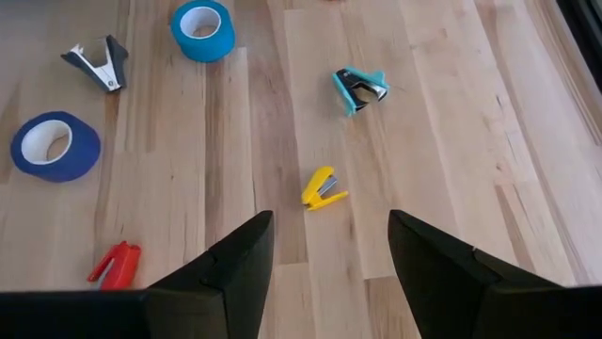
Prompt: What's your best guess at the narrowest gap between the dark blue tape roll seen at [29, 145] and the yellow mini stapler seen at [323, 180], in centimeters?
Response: 19.7

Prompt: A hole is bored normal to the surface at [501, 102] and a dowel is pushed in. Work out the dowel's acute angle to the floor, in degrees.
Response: 90

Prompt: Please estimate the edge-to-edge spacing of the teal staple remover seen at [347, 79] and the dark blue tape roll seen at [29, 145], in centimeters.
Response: 23.3

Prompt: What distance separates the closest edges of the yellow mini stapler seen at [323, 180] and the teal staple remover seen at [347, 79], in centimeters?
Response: 5.9

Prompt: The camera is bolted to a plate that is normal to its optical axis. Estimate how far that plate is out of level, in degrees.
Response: 19

